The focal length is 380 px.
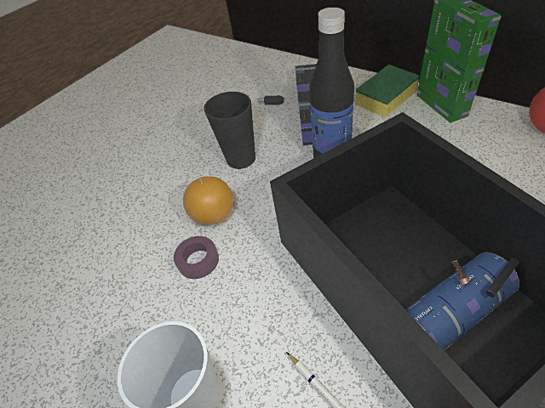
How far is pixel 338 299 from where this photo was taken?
0.410m

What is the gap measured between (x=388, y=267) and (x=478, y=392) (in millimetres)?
211

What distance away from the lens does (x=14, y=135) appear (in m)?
0.754

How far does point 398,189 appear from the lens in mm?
539

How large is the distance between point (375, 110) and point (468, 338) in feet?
1.357

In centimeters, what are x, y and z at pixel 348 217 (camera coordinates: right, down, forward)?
(10.7, 1.8, 52.3)

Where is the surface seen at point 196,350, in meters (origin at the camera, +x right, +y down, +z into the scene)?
(-0.074, 0.145, 0.379)

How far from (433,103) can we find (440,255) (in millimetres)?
314

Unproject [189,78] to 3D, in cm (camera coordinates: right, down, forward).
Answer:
(-17.5, -26.8, 82.0)

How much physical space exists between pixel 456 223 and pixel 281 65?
1.714ft

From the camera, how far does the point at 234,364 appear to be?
416 mm

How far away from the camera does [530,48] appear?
0.785 m

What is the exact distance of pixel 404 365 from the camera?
332mm

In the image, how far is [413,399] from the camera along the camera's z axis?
1.158 ft

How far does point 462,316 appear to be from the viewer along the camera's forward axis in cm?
36.5

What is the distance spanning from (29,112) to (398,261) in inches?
30.56

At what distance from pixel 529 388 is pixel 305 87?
0.561 meters

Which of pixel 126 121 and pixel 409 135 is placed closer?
pixel 409 135

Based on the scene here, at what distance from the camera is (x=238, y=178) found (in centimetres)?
60.4
